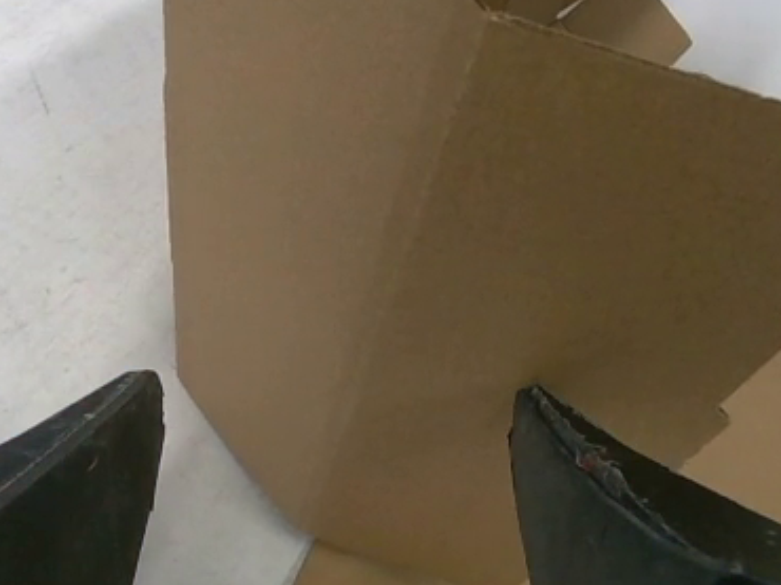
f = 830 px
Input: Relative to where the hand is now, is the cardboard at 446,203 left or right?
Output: Right.
